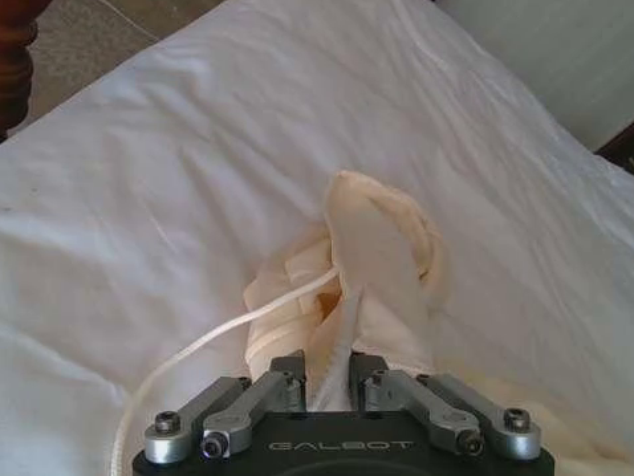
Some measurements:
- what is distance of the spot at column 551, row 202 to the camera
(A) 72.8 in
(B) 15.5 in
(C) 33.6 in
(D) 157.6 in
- (C) 33.6 in
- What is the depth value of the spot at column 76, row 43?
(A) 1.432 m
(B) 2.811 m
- (A) 1.432 m
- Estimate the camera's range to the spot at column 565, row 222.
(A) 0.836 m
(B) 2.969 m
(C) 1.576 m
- (A) 0.836 m
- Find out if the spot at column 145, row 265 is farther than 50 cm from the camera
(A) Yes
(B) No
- (B) No
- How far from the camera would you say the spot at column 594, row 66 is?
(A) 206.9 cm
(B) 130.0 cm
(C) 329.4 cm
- (C) 329.4 cm
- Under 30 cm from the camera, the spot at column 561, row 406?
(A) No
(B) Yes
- (A) No
